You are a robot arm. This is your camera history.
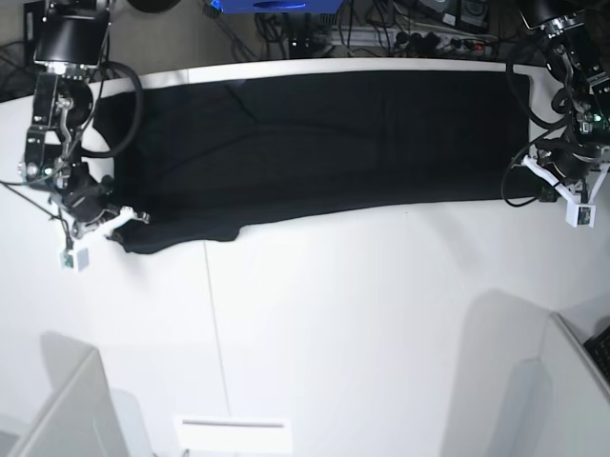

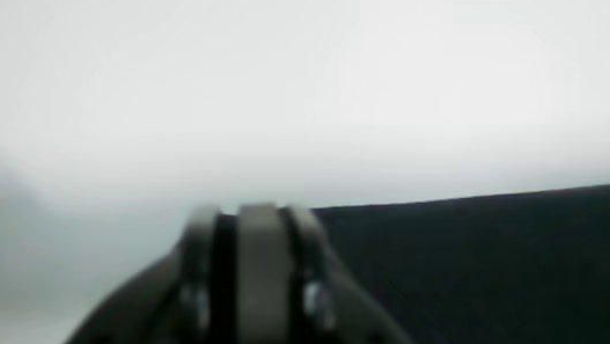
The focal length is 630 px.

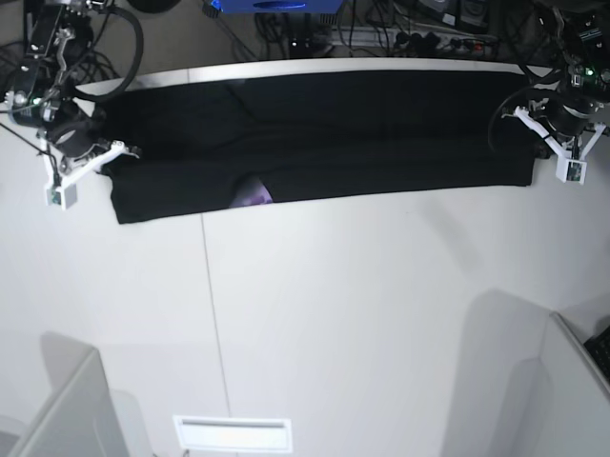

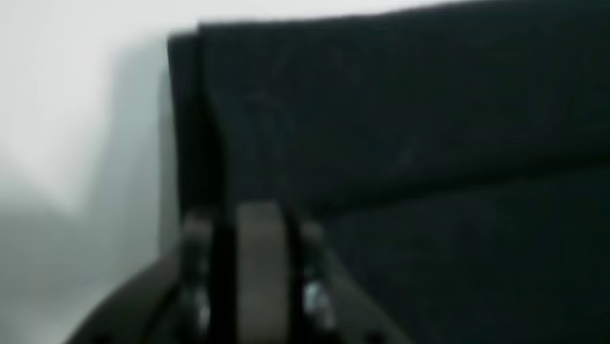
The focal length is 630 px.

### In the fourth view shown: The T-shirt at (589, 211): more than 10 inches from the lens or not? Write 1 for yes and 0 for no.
0

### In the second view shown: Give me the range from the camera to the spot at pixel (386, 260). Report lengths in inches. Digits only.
8.6

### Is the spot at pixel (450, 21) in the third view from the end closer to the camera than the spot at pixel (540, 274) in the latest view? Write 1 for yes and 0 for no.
0

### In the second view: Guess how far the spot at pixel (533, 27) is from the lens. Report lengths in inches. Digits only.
9.2

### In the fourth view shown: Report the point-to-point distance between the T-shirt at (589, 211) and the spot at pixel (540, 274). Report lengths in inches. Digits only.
1.0

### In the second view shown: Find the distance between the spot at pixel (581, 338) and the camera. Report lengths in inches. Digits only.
8.4

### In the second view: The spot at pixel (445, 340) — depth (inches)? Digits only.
8.3

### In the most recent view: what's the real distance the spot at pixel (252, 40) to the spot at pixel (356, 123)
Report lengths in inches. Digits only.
1.8

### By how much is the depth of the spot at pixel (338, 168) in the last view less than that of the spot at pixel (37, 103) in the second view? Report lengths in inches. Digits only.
1.2

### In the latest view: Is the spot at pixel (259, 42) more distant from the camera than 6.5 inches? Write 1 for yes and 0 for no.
1

